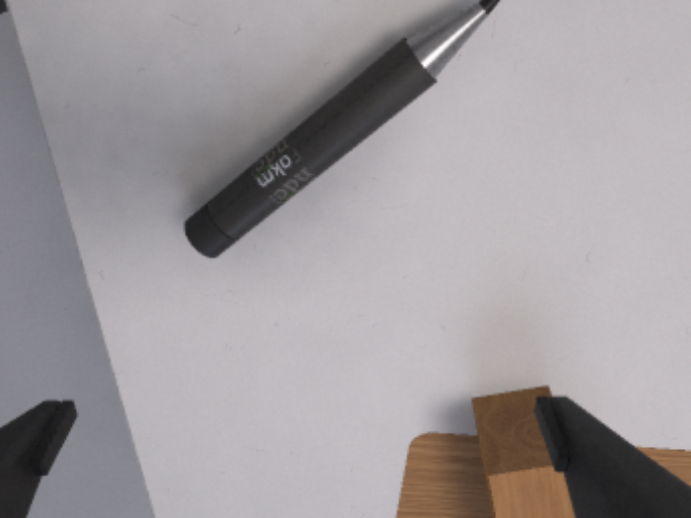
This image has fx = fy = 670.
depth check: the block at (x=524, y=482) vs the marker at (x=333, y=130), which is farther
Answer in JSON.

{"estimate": "block"}

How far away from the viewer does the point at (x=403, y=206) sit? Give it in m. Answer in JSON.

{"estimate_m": 0.258}

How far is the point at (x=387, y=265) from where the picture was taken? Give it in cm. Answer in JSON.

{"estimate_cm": 27.2}

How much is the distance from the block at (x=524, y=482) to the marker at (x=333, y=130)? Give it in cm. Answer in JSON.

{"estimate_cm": 16.0}

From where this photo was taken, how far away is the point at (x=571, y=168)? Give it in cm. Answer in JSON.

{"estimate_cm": 25.0}

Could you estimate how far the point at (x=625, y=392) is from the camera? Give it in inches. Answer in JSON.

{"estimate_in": 11.9}

